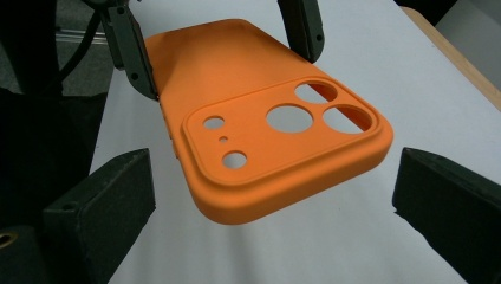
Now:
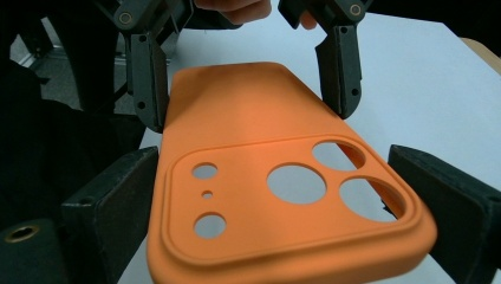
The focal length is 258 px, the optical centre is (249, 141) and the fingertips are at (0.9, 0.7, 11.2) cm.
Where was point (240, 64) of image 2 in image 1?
[202, 25]
